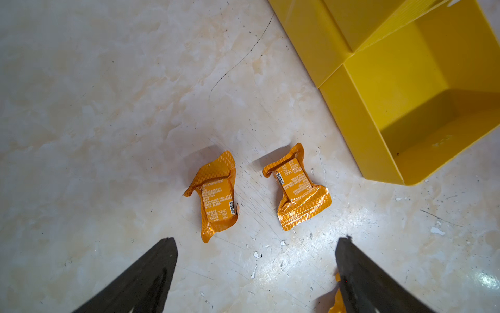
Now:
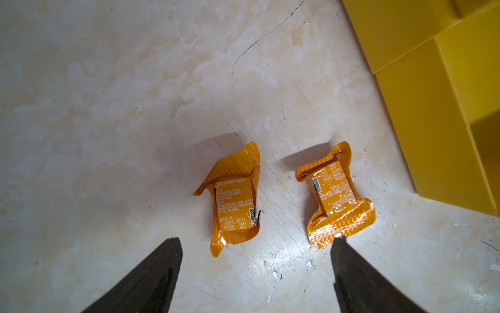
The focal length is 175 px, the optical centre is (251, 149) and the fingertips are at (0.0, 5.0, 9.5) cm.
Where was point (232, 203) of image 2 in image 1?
[215, 199]
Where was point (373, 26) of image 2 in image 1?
[309, 55]
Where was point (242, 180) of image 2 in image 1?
[222, 180]
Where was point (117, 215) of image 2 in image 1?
[126, 219]
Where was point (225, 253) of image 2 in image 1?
[214, 241]
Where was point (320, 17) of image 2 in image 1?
[273, 50]
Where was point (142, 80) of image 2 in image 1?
[139, 112]
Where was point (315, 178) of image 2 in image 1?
[278, 173]
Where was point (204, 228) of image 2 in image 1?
[195, 222]
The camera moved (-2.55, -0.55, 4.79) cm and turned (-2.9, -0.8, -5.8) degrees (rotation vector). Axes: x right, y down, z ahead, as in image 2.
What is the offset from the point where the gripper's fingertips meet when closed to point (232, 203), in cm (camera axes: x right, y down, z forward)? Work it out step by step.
Same point in image 1: (215, 199)
Lens distortion: small
Without the rotation = (215, 199) rotated by (2.9, 0.8, 5.8) degrees = (214, 186)
Disparity in x = 214 - 232 = -18 px
Pixels from centre = 214 - 251 = -37 px
Depth = (focal length · move right - pixels from centre · move ahead) / disparity = (175 · (-2.55) - (-37) · 4.79) / (-18) = (-446.25 - (-177.23)) / (-18) = -269.02 / (-18) = 14.9 cm
Right of the camera ≈ -1.7 cm
Down from the camera ≈ 4.3 cm
Offset = (right, down, depth) - fingertips = (-1.7, 4.3, 14.9) - (0.0, 5.0, 9.5) = (-1.7, -0.7, 5.4) cm
Between the fingers? no
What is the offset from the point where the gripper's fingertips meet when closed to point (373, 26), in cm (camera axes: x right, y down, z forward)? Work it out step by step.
Same point in image 1: (309, 55)
Lens distortion: small
Without the rotation = (309, 55) rotated by (2.9, 0.8, 5.8) degrees = (323, 50)
Disparity in x = 323 - 373 = -50 px
Pixels from centre = 323 - 251 = 72 px
Depth = (focal length · move right - pixels from centre · move ahead) / disparity = (175 · (-2.55) - 72 · 4.79) / (-50) = (-446.25 - 344.88) / (-50) = -791.13 / (-50) = 15.8 cm
Right of the camera ≈ 11.0 cm
Down from the camera ≈ -10.4 cm
Offset = (right, down, depth) - fingertips = (11.0, -10.4, 15.8) - (0.0, 5.0, 9.5) = (11.0, -15.4, 6.3) cm
Between the fingers? no
